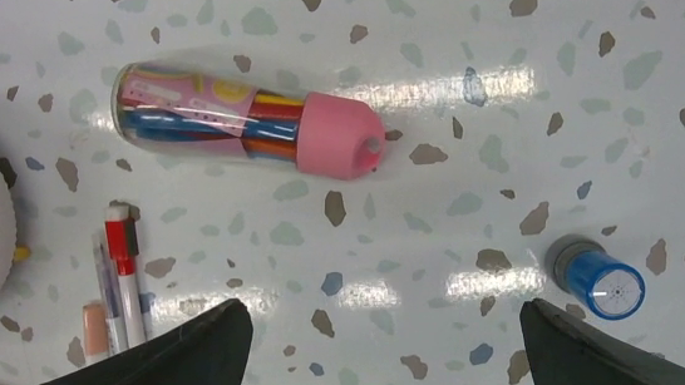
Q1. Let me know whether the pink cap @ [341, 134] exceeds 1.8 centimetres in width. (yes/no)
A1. Yes

